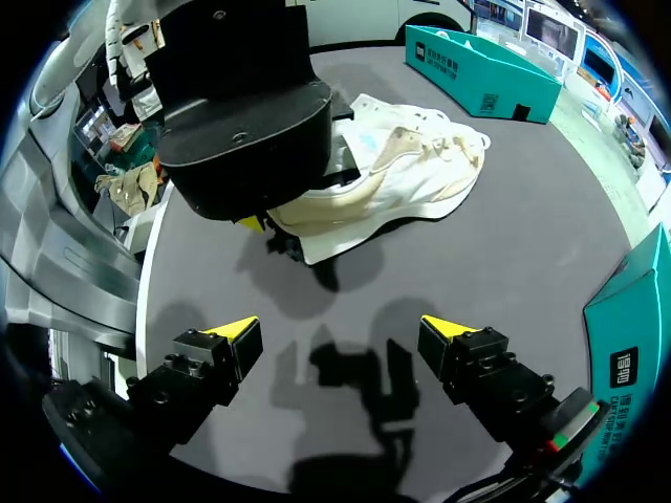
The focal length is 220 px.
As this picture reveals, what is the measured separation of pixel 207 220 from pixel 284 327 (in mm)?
202

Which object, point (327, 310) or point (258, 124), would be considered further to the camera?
point (327, 310)

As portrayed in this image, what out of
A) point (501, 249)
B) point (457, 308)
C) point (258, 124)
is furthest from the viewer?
point (501, 249)

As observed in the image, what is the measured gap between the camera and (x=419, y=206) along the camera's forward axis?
0.729 feet

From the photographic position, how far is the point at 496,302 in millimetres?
186

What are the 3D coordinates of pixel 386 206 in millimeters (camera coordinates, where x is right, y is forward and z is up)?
(42, 199, 31)

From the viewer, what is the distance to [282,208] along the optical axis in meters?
0.175

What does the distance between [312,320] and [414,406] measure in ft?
0.431

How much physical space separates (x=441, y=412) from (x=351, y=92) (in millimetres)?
563

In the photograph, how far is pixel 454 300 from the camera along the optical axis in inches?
7.73

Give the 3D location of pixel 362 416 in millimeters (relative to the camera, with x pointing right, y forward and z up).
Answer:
(20, 155, -160)

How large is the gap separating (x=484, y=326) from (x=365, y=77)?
23.13 inches

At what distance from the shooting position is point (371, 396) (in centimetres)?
16.4

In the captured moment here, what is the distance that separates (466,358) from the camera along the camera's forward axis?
61 millimetres

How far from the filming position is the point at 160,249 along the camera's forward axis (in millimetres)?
278

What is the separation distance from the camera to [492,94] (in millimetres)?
285

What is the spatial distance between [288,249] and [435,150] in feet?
0.606

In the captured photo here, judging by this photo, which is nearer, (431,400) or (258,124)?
(258,124)

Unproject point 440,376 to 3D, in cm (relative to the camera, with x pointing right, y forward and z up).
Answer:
(4.4, 7.6, -5.9)

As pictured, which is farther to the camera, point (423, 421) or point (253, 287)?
point (253, 287)

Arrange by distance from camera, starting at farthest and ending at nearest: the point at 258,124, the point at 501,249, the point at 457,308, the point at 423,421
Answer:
the point at 501,249, the point at 457,308, the point at 423,421, the point at 258,124

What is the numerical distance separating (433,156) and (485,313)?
0.549ft

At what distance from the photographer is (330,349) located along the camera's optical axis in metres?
0.191
